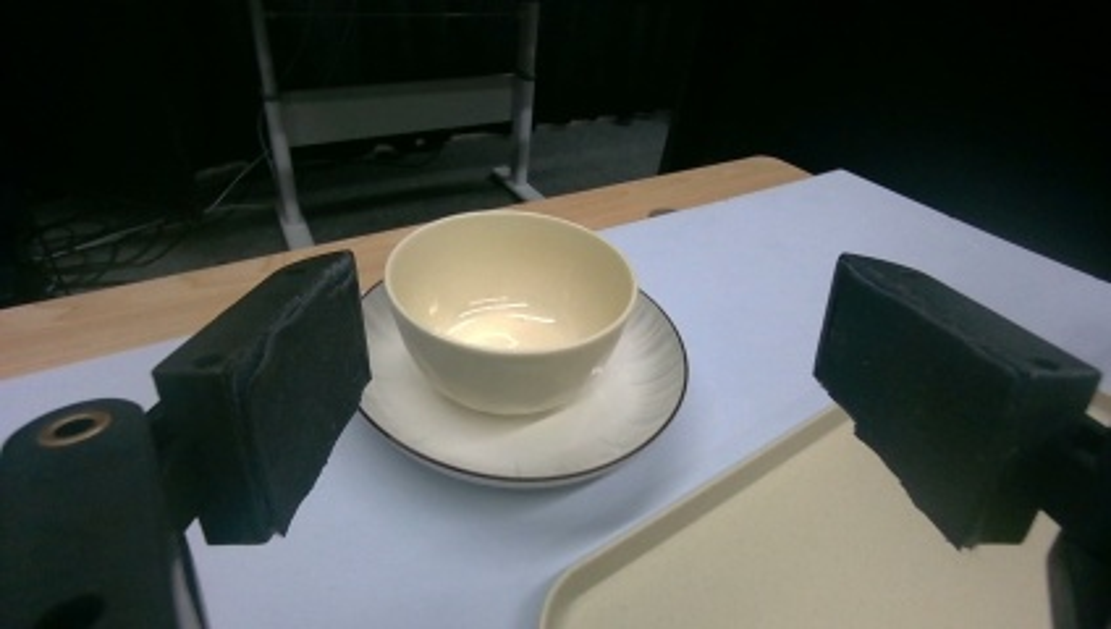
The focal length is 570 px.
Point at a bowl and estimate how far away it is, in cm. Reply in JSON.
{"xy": [512, 286], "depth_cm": 33.7}
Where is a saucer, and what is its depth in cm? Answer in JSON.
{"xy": [548, 449], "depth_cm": 27.3}
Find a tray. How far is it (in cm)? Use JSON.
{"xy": [800, 543], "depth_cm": 25.2}
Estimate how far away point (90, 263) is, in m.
1.461
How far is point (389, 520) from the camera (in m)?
0.243
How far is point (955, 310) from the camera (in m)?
0.079
